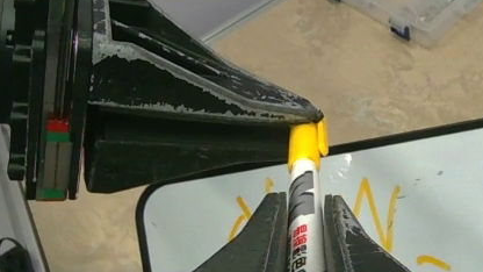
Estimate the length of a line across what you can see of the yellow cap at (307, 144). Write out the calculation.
True size ≈ 1.4 cm
Endpoints: (289, 146), (327, 142)
Apparent size = √((327 - 289)² + (146 - 142)²) = 38 px
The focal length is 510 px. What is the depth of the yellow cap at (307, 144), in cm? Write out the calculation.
Distance = focal length · true size / apparent size = 510 · 1.4 / 38 = 18.8 cm
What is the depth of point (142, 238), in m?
0.32
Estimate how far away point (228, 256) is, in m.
0.09
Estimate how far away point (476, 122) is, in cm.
29.2
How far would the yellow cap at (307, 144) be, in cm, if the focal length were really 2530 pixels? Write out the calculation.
Distance = focal length · true size / apparent size = 2530 · 1.4 / 38 = 93.2 cm
